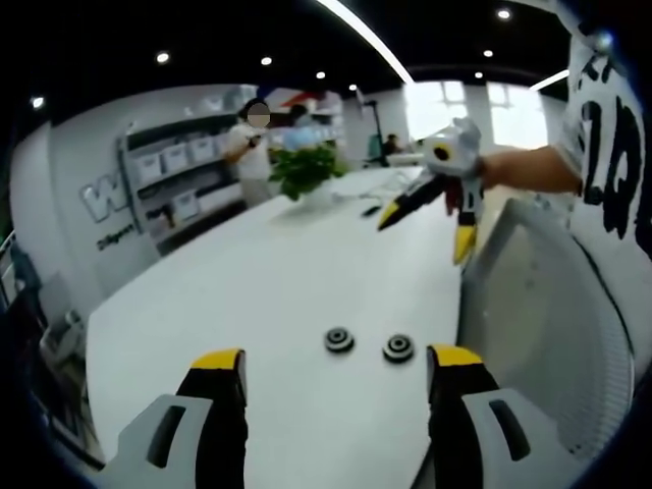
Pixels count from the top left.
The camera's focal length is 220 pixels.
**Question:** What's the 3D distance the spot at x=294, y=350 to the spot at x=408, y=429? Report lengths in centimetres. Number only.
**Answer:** 20

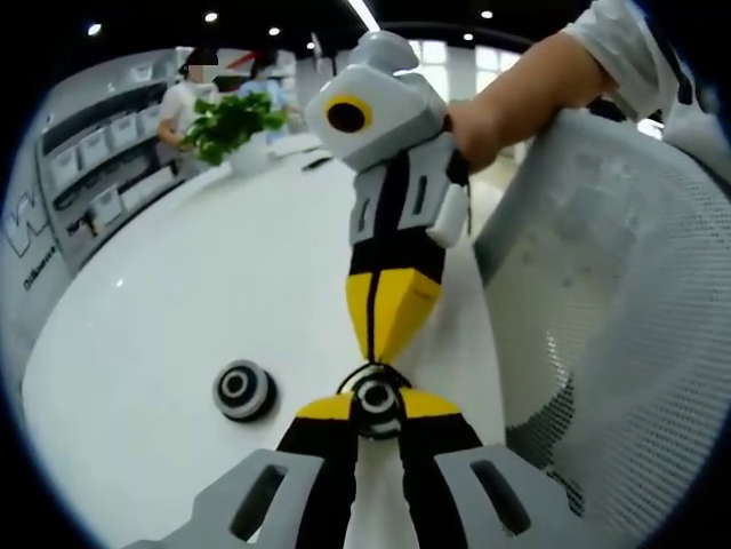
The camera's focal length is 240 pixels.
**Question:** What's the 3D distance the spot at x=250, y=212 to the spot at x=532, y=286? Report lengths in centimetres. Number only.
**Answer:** 43

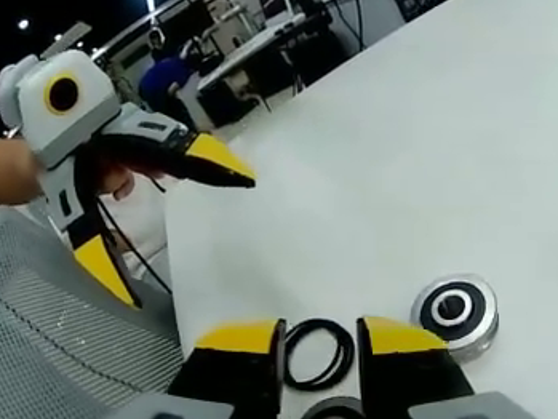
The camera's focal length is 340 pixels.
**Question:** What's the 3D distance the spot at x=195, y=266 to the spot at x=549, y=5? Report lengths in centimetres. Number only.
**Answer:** 62

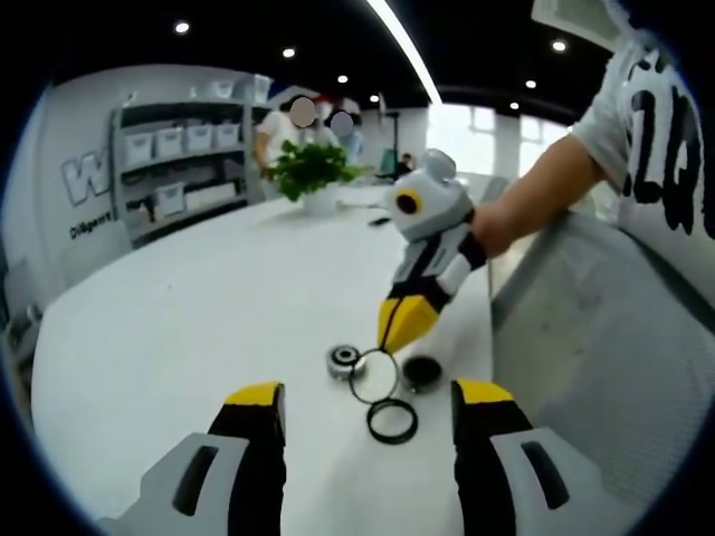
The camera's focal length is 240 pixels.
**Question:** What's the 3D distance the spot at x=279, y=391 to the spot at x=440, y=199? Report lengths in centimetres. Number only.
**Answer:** 20

